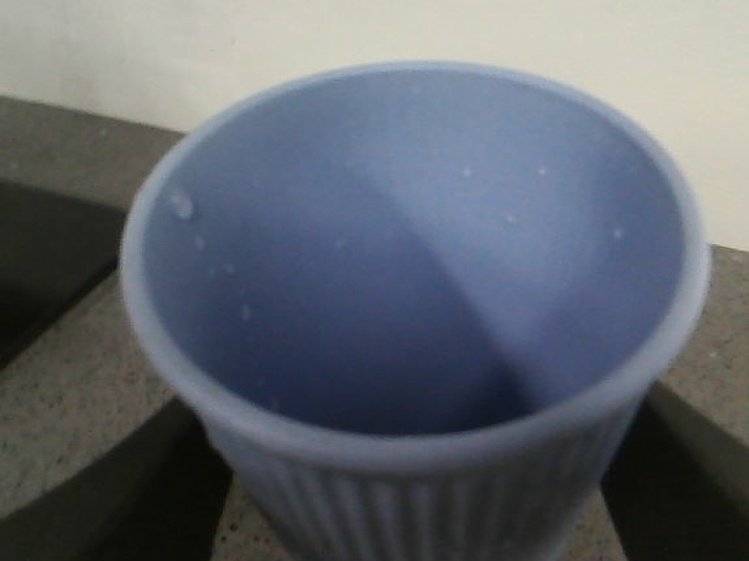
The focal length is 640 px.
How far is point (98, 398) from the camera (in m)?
0.274
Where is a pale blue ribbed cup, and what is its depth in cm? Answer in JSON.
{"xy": [415, 279], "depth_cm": 14.8}
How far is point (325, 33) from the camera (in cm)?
40.4
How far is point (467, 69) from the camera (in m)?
0.121
